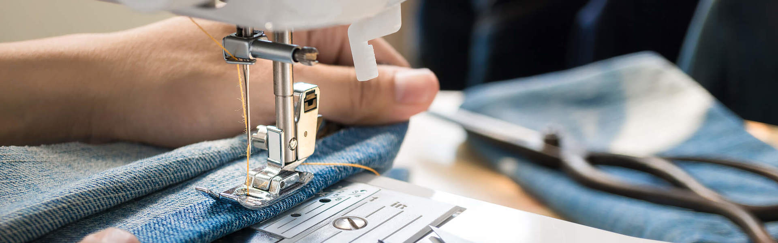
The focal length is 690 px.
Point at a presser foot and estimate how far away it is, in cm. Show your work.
Location: (263, 195)
Endpoints: (196, 189), (313, 177)
Apparent size = √((313 - 196)² + (189 - 177)²) = 118 px
Actual size ≈ 3.7 cm
Depth = focal length · actual size / apparent size = 690 · 3.7 / 118 = 21.6 cm
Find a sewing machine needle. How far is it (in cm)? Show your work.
Location: (246, 103)
Endpoints: (244, 65), (249, 147)
Apparent size = √((249 - 244)² + (147 - 65)²) = 82 px
Actual size ≈ 2.5 cm
Depth = focal length · actual size / apparent size = 690 · 2.5 / 82 = 21.0 cm
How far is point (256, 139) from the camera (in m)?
0.21
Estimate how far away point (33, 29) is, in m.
0.30
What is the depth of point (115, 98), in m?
0.29
